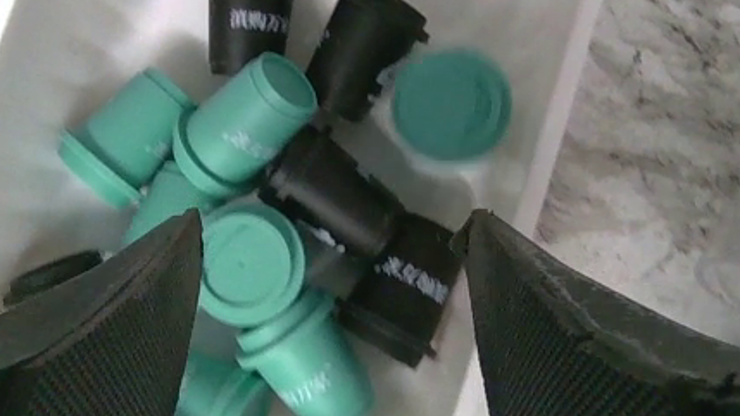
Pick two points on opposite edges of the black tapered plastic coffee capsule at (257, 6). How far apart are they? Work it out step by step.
Physical span ≈ 2.8 cm
Edge pixels: (210, 11), (292, 4)
Span in the image = √((292 - 210)² + (11 - 4)²) = 82 px
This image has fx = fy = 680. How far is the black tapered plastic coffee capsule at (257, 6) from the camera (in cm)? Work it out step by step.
Depth = focal length × physical span / span in the image = 680 × 2.8 / 82 = 23.2 cm
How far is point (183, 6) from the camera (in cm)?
25.5
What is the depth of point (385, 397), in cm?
23.0
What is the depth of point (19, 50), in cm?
20.3
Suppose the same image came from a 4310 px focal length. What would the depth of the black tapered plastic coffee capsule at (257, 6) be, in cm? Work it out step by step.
Depth = focal length × physical span / span in the image = 4310 × 2.8 / 82 = 147.2 cm
